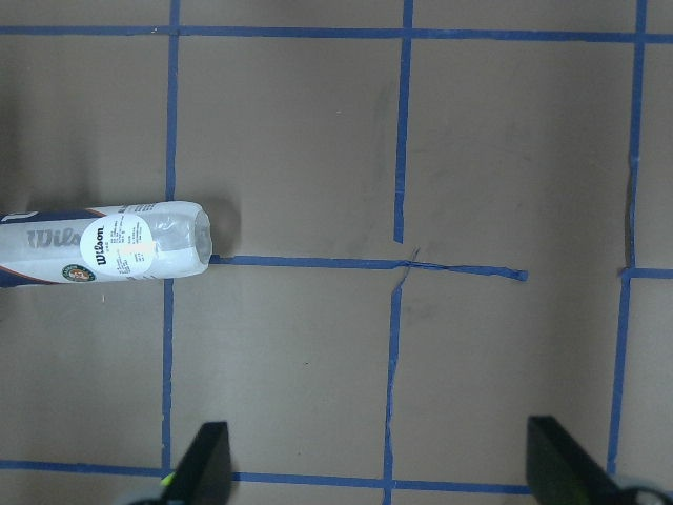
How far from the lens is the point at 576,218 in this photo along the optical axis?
1.660 ft

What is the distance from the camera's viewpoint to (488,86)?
0.500 metres

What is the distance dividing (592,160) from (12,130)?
2.010 feet

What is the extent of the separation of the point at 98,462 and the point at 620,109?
26.56 inches

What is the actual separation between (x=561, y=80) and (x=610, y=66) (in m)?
0.051

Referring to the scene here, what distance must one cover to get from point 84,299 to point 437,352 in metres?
0.386

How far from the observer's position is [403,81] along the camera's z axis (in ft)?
1.651

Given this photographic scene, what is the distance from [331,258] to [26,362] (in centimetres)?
35.7

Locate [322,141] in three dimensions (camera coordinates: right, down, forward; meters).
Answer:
(-0.016, -0.118, 0.510)

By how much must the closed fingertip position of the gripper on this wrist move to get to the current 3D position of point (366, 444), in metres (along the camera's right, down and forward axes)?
(0.019, 0.149, 0.370)

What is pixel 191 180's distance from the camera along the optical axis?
518mm

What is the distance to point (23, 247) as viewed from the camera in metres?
0.454

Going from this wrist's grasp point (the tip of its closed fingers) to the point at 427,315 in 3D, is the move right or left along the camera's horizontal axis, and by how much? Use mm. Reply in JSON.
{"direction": "right", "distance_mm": 83}

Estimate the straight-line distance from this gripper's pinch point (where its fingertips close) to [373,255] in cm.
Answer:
36.1

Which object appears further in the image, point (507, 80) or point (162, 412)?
point (162, 412)

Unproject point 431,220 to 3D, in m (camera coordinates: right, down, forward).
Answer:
(0.098, -0.035, 0.512)

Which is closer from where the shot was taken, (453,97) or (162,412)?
(453,97)

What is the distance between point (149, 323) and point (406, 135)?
0.340m

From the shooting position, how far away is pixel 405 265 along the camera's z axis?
0.516 meters

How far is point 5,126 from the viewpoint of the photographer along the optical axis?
20.51 inches

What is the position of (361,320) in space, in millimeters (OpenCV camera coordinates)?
(25, 71, 521)

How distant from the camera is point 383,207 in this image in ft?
1.682

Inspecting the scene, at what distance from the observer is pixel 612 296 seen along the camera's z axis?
20.08 inches

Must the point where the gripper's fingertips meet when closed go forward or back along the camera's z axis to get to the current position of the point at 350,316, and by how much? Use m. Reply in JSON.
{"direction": "forward", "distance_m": 0.361}
